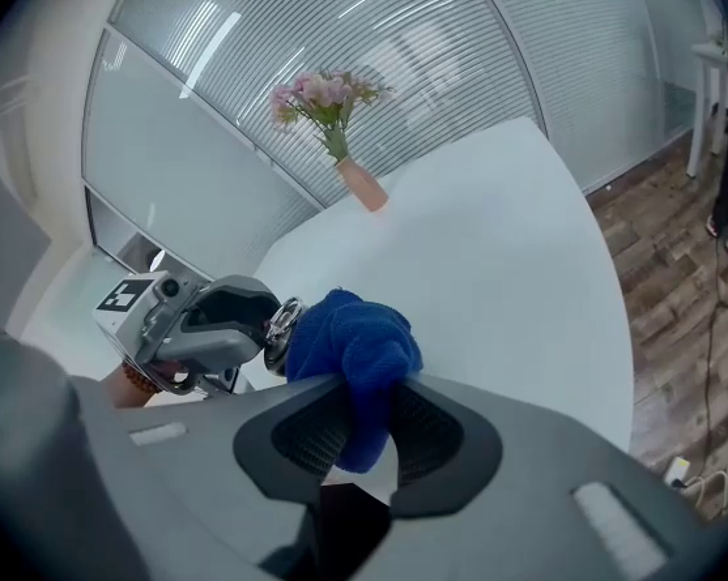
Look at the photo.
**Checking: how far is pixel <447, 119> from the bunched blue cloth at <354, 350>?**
About 33.6 inches.

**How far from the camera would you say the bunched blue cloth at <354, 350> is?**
The bunched blue cloth at <354, 350> sits about 3.9 inches away.

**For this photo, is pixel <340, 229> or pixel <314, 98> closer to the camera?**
Pixel <314, 98> is closer.

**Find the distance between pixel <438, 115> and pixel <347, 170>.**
Best guess: 21.3 inches.

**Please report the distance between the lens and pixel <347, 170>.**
13.5 inches.

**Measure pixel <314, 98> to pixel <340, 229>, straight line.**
The distance is about 12.3 inches.

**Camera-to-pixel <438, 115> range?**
20.9 inches or so.

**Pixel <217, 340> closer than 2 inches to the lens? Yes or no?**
No.

